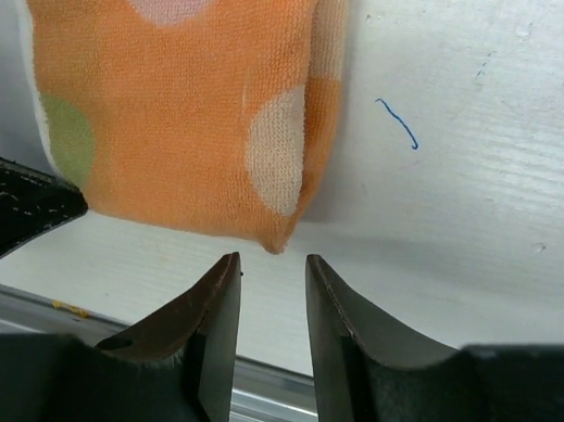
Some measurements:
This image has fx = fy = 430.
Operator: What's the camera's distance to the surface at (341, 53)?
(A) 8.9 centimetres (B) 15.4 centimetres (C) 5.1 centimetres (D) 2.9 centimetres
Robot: (B) 15.4 centimetres
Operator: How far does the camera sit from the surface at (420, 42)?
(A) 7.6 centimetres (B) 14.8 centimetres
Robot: (B) 14.8 centimetres
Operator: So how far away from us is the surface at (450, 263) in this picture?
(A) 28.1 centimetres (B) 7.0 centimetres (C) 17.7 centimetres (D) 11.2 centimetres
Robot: (C) 17.7 centimetres
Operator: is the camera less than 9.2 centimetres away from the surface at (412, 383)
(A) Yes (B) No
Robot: (A) Yes
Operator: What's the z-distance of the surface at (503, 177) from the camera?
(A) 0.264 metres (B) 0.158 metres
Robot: (B) 0.158 metres
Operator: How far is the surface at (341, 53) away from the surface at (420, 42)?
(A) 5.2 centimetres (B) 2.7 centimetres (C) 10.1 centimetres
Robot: (B) 2.7 centimetres
